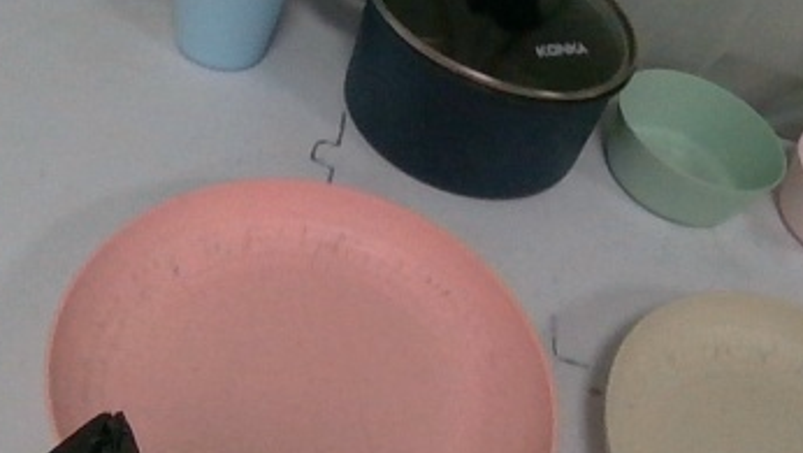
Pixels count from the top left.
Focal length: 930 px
Horizontally, the pink plate at (330, 382) is offset from the gripper to the left.
Aligning the TCP with the beige plate at (753, 416) requires a shift to the right.
The pink plate at (330, 382) appears at a camera distance of 17.0 inches.
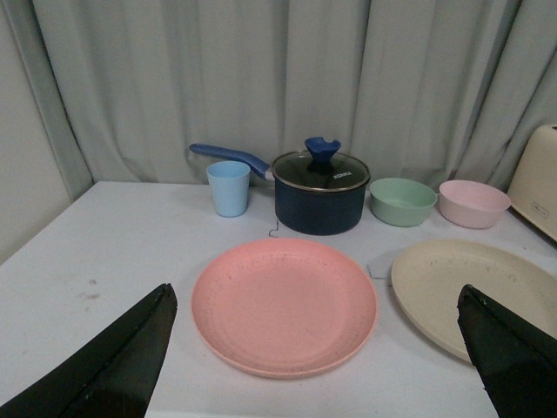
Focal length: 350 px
The pink plate at (285, 306) appears at a camera distance of 17.3 inches.
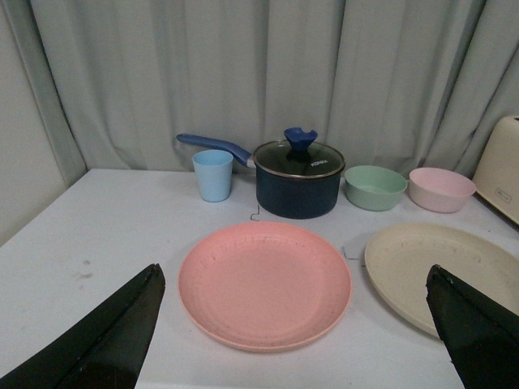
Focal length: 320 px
The pink plate at (265, 285) appears at a camera distance of 17.3 inches.
